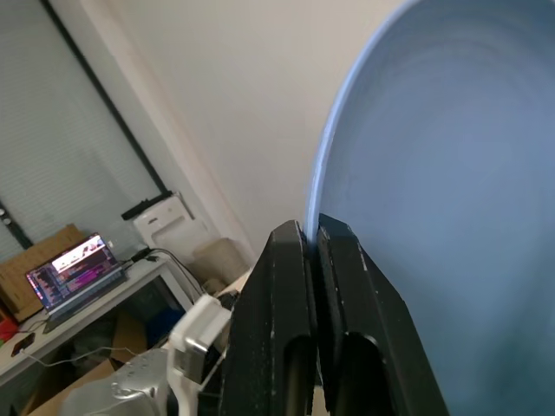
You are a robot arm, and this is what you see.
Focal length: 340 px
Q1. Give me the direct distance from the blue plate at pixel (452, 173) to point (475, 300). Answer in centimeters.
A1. 5.3 cm

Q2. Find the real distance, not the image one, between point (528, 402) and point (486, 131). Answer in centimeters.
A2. 11.0 cm

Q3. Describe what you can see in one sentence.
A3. My gripper is holding the rim of a round blue dish up close, with a pale wall and an open laptop on a white desk in the tilted background.

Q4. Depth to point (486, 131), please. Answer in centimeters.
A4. 13.5 cm

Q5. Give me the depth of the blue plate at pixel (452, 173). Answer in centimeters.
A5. 13.0 cm

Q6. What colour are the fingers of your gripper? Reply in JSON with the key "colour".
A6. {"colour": "black"}

